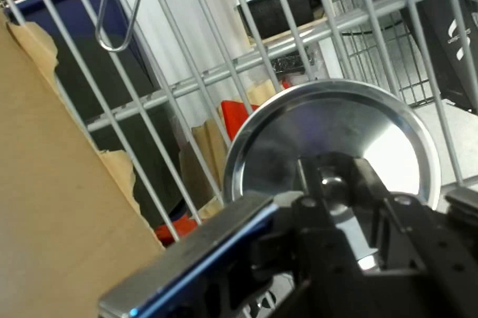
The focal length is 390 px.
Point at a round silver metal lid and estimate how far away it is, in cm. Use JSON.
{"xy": [333, 115], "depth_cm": 18.8}
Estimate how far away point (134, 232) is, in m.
0.253
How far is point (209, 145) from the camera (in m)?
0.447
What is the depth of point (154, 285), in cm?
8.8
